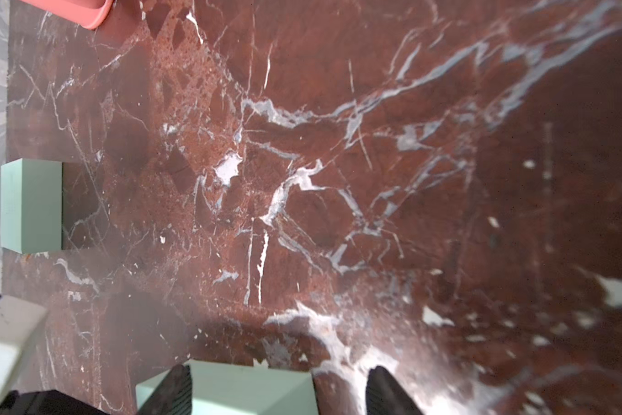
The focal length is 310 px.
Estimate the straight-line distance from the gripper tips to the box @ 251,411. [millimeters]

Approximately 30 mm

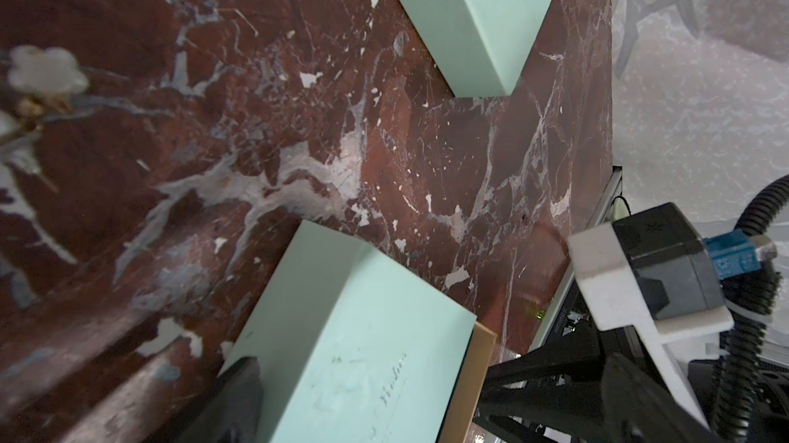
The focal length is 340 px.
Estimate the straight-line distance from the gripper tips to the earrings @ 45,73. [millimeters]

Approximately 114 mm

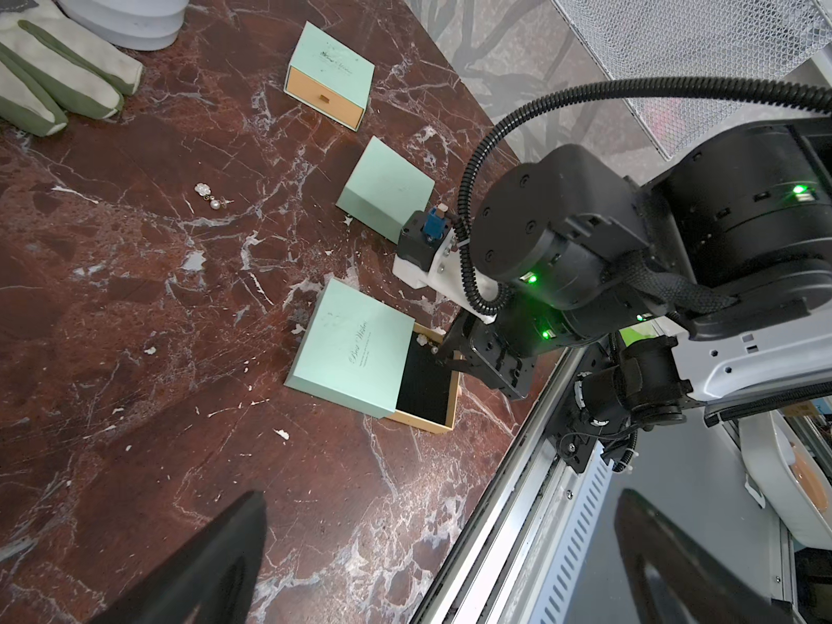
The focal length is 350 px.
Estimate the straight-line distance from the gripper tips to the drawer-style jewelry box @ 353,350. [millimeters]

Approximately 230 mm

